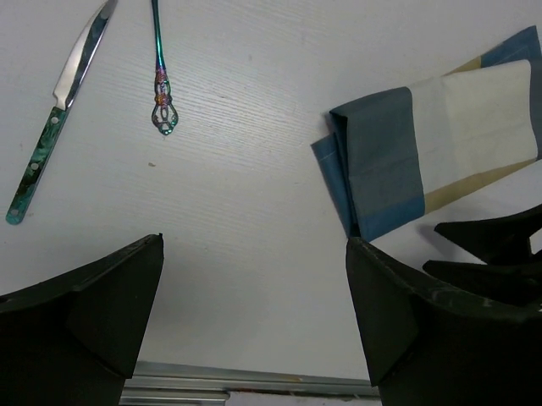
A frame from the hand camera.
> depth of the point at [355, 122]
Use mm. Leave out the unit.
355
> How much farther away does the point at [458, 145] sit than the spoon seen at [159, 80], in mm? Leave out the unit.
106
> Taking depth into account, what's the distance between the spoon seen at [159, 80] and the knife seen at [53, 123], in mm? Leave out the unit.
106
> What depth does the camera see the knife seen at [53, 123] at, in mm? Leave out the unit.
307
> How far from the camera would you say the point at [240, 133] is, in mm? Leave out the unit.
357
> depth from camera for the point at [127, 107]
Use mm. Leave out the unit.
325
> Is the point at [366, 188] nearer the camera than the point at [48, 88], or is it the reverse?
point at [48, 88]
